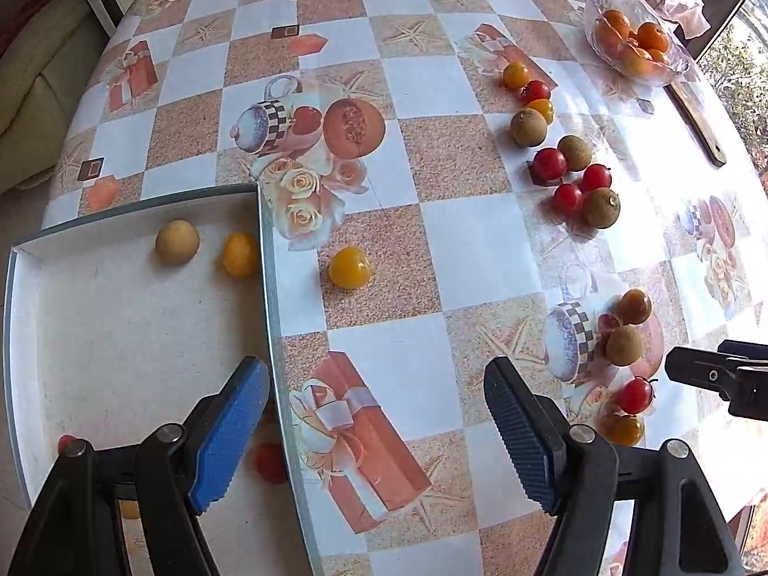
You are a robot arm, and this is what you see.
Q: If the image were rotated a full 360 degrees, which side would the white tray at (130, 335) be on, left or right?
A: left
Q: If the gripper drifted off the yellow tomato at (349, 266) and ended up over the brown longan, which way did it drift, right or left?
A: left
Q: After mirroring the image left-to-right, would the brown longan sit to the left or right of the yellow tomato at (349, 266)?
A: right
